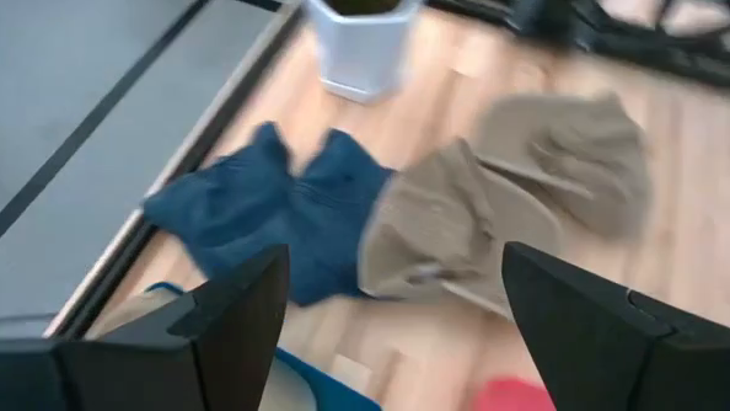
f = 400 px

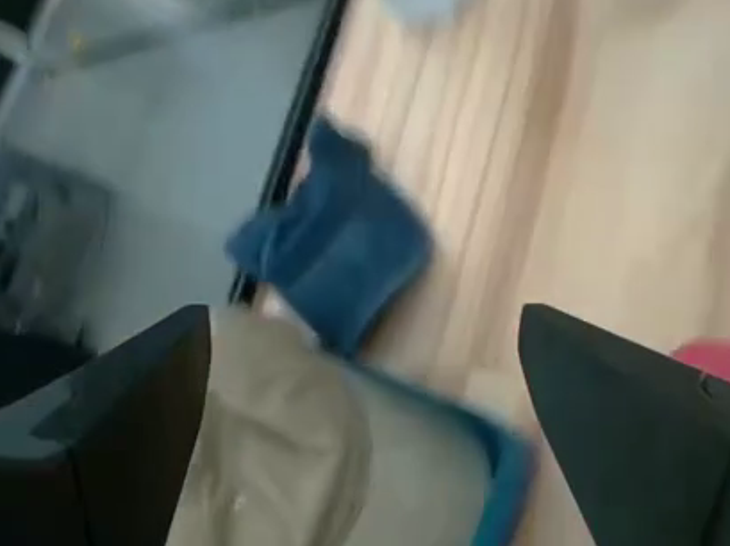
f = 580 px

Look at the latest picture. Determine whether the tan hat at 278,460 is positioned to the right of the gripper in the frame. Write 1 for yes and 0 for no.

0

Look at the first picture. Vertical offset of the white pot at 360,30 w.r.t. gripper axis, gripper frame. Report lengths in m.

Go 0.075 meters up.

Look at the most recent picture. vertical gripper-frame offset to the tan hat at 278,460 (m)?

0.198 meters down relative to the gripper axis.

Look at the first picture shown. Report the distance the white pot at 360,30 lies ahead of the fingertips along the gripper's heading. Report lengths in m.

Close to 0.385 meters.

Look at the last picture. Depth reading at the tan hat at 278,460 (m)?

Around 0.355 meters.

